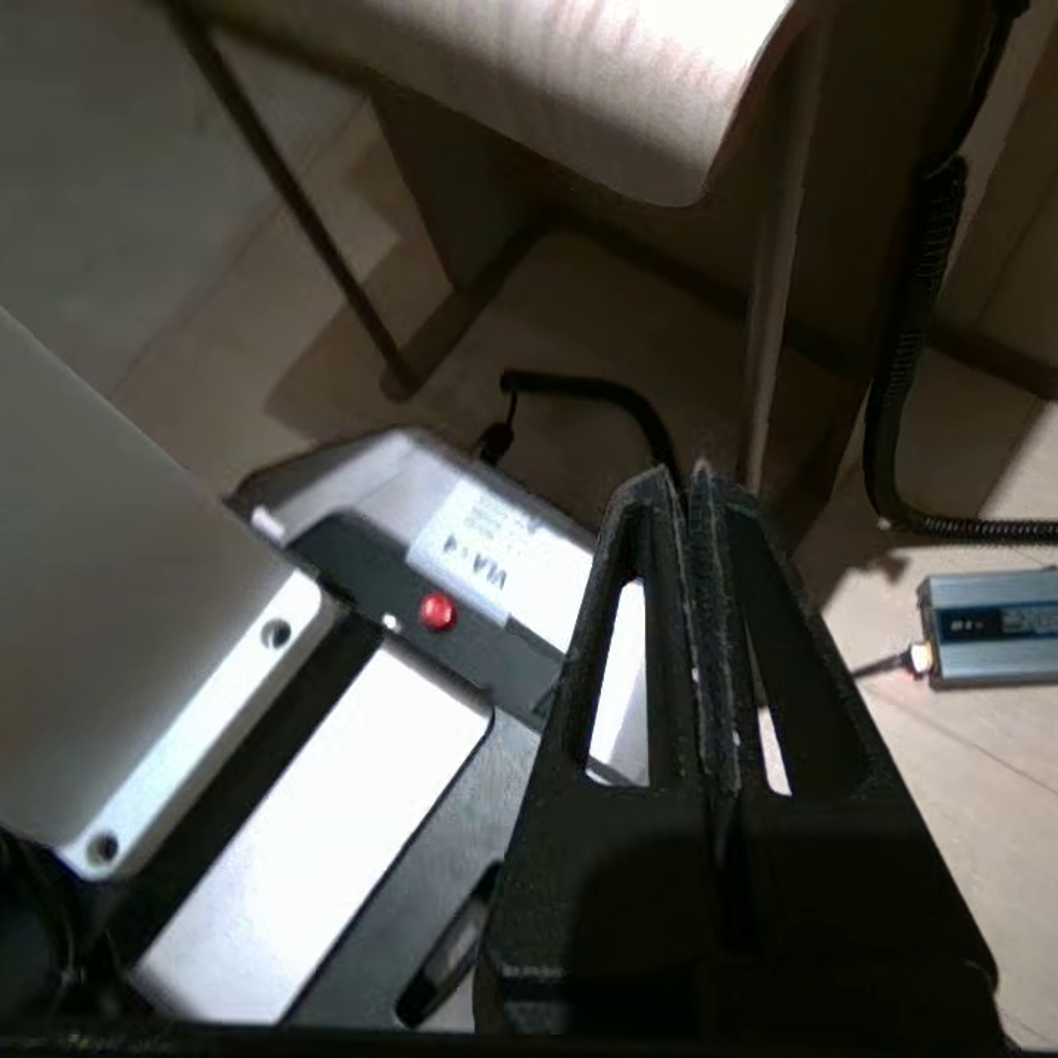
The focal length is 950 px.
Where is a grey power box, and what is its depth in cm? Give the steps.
Position in the image: (1039, 626)
Edges: (1043, 569), (1049, 682)
Size in pixels = sqrt((1049 - 1043)^2 + (682 - 569)^2) = 113 px
Actual size: about 11.0 cm
Depth = focal length * actual size / size in pixels = 950 * 11.0 / 113 = 92.5 cm
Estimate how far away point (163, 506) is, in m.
0.309
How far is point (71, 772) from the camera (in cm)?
32.9
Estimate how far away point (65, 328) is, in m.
1.274
